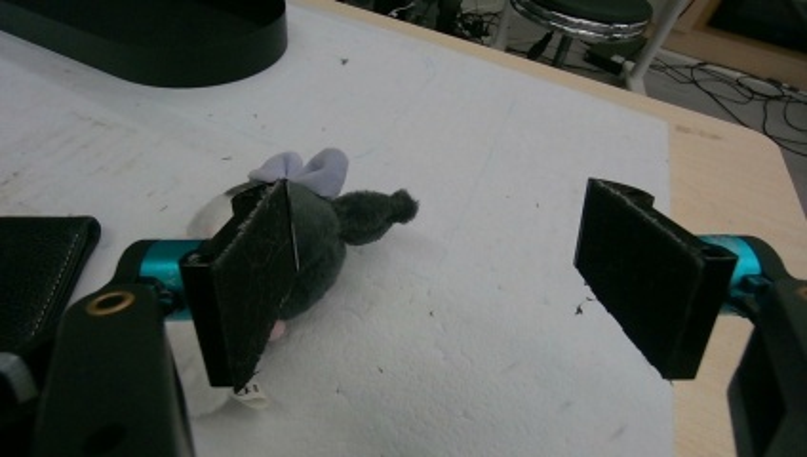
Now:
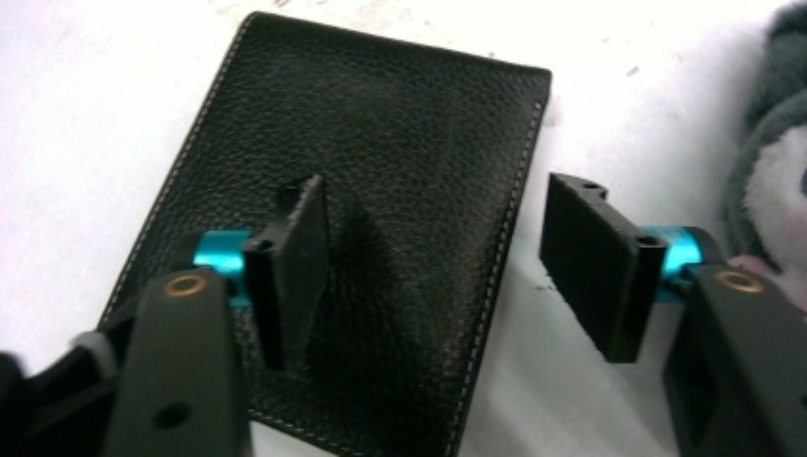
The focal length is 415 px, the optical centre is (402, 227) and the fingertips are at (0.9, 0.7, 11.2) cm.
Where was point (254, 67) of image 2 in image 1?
out of view
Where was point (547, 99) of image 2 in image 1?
[94, 232]
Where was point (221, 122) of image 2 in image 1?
out of view
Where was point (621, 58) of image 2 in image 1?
[158, 201]
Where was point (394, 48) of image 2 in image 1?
out of view
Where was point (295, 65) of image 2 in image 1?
out of view
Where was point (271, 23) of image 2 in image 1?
out of view
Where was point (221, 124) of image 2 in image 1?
out of view
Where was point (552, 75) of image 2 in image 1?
[97, 218]
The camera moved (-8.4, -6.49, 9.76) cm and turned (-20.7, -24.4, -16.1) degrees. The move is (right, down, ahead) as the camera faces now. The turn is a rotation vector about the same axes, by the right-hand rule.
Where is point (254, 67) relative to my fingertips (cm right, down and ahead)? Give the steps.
In image 1: out of view, so can't triangulate
Depth by eye ≈ 13.3 cm
Right of the camera = (x − centre x) × depth / focal length = (254 − 402) × 13.3 / 415 = -4.7 cm
Down from the camera = (y − centre y) × depth / focal length = (67 − 227) × 13.3 / 415 = -5.1 cm
Offset = (right, down, depth) − fingertips = (-4.7, -5.1, 13.3) − (0.9, 0.7, 11.2) = (-5.6, -5.8, 2.1) cm
If I closed now, would that point be between the fingertips? no
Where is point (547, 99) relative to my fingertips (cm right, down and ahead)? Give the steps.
In image 1: (94, 232)
Lens distortion: small
Corrected for the turn = (94, 232) rotated by (20.7, 24.4, 16.1) degrees = (326, 33)
Disparity in x = 326 − 547 = -221 px
Pixels from centre = 326 − 402 = -76 px
Depth = (focal length × move right − pixels from centre × move ahead) / disparity = (415 × (-8.4) − (-76) × 9.76) / (-221) = (-3486 − (-741.76)) / (-221) = -2744.24 / (-221) = 12.4 cm
Right of the camera = (x − centre x) × depth / focal length = (547 − 402) × 12.4 / 415 = 4.3 cm
Down from the camera = (y − centre y) × depth / focal length = (99 − 227) × 12.4 / 415 = -3.8 cm
Offset = (right, down, depth) − fingertips = (4.3, -3.8, 12.4) − (0.9, 0.7, 11.2) = (3.4, -4.5, 1.2) cm
If I closed now, would that point be between the fingertips? no
